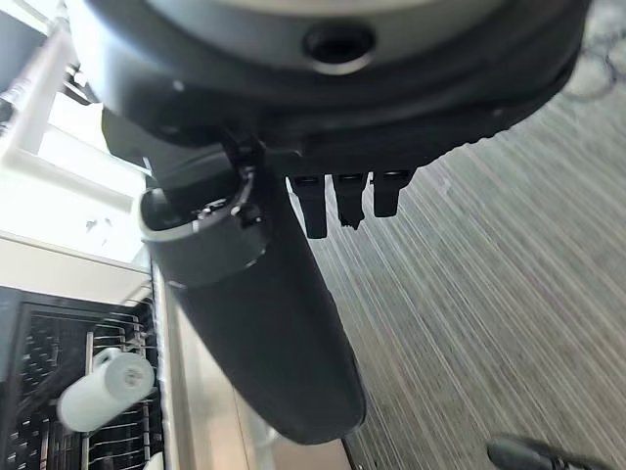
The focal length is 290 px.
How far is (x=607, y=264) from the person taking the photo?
536 millimetres

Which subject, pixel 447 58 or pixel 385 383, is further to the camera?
pixel 385 383

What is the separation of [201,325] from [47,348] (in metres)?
0.563

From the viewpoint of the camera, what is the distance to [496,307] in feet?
1.998

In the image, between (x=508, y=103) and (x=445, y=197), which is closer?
(x=508, y=103)

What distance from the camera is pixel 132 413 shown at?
0.495 m

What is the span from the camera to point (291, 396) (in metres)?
0.088

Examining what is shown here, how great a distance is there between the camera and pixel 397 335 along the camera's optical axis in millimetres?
696

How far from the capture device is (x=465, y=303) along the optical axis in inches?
25.24

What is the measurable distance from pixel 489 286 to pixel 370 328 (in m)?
0.283

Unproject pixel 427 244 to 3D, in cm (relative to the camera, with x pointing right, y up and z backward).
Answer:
(28.5, -0.1, -72.7)

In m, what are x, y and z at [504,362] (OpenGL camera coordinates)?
(0.375, -0.232, -0.577)

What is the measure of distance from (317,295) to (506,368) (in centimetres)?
66.0

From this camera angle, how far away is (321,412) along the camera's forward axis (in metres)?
0.095

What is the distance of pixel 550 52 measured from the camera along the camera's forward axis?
0.150ft

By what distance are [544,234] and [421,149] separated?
27.80 inches

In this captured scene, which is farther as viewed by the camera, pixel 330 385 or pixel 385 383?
pixel 385 383
